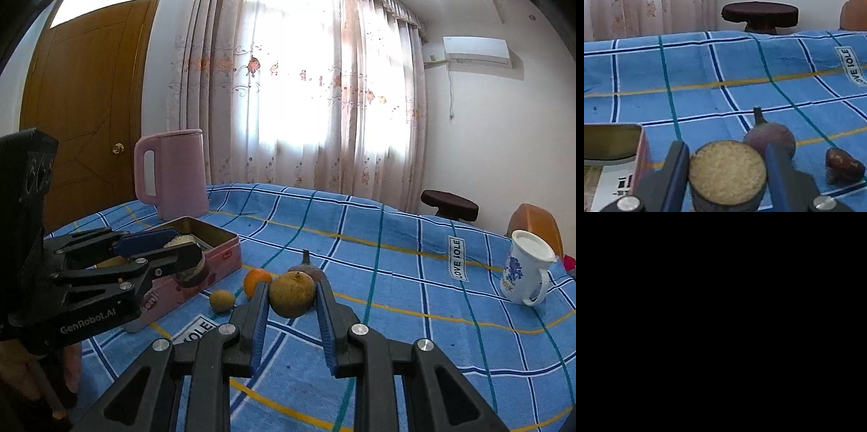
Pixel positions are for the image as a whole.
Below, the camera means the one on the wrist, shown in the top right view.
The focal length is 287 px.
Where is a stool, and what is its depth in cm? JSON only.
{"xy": [759, 15], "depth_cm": 207.9}
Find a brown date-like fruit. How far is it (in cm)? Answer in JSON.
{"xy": [843, 172], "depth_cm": 22.4}
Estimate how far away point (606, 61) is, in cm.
41.6
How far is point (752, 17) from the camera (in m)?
2.09
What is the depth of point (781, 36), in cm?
48.0
